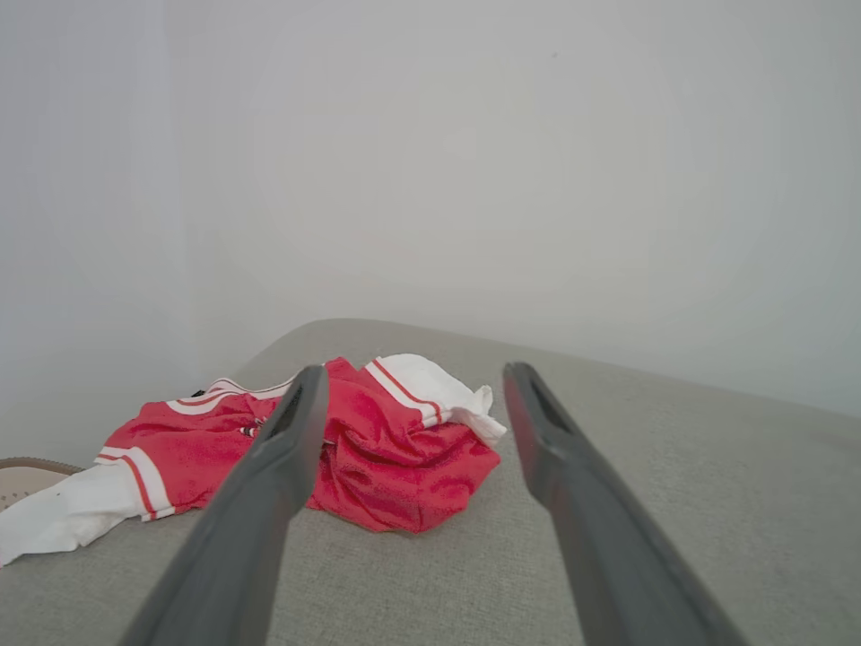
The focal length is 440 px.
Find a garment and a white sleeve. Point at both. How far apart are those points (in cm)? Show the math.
Garment: at (408, 458), depth ≈ 25.7 cm
White sleeve: at (70, 512), depth ≈ 26.2 cm
Offset in the image plane ≈ 21.2 cm
Depth offset = 26.2 − 25.7 = 0.5 cm
Distance = √(offset in the image plane² + depth offset²) = √(21.2² + 0.5²) = 21.2 cm
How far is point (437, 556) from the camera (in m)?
0.261
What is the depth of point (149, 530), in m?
0.278
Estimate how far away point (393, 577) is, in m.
0.251
